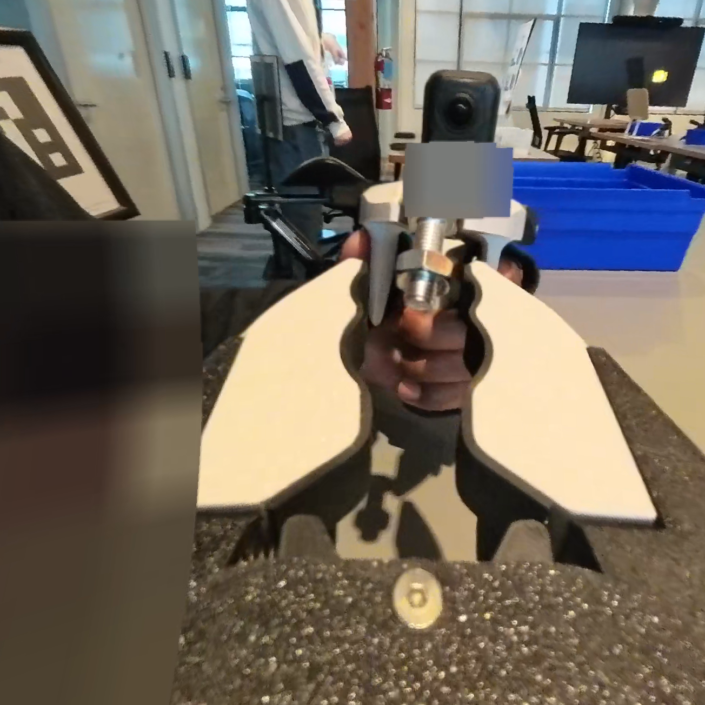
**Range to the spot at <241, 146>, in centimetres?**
Somewhere near 414.8 cm.

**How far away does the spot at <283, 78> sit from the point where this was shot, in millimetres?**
About 1664 mm from the camera.

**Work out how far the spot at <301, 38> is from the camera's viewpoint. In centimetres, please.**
Maybe 154.3 cm.

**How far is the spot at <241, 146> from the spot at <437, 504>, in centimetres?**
About 457.0 cm.

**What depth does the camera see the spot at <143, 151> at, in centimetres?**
That's 277.0 cm.

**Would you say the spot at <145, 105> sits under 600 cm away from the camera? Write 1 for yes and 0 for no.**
1

